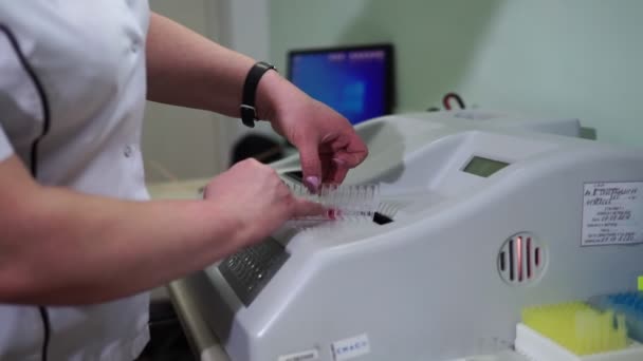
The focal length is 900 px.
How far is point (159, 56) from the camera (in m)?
0.96
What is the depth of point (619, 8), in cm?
104.0
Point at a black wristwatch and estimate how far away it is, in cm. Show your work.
Position in the image: (252, 92)
Edge pixels: (244, 124), (260, 61)
Apparent span = √((260 − 244)² + (124 − 61)²) = 65 px
Actual span ≈ 7.1 cm
Distance = focal length × actual span ÷ apparent span = 900 × 7.1 ÷ 65 = 98.3 cm
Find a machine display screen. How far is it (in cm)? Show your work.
Position in the image: (483, 166)
Edge pixels: (462, 169), (508, 165)
Apparent span = √((508 − 462)² + (169 − 165)²) = 46 px
Actual span ≈ 4.6 cm
Distance = focal length × actual span ÷ apparent span = 900 × 4.6 ÷ 46 = 90.0 cm
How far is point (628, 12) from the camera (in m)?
1.03
